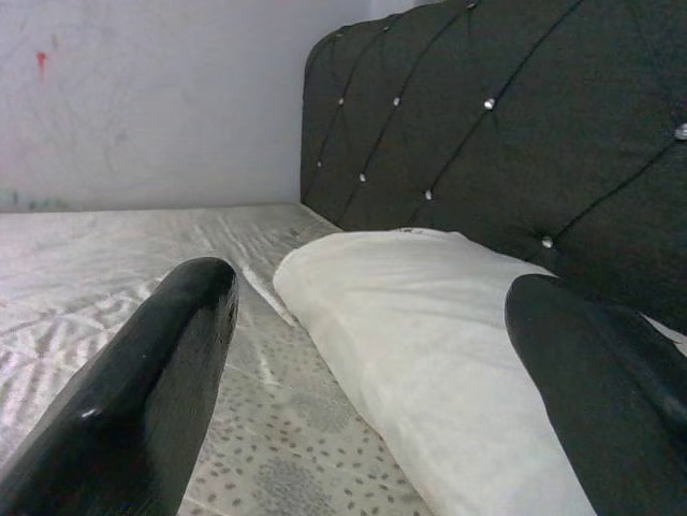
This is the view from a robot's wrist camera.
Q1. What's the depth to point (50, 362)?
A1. 547 millimetres

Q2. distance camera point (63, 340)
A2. 600 millimetres

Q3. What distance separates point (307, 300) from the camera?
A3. 616 millimetres

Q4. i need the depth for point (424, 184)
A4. 865 millimetres

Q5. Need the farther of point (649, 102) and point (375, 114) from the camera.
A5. point (375, 114)

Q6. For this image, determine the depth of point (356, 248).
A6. 647 millimetres

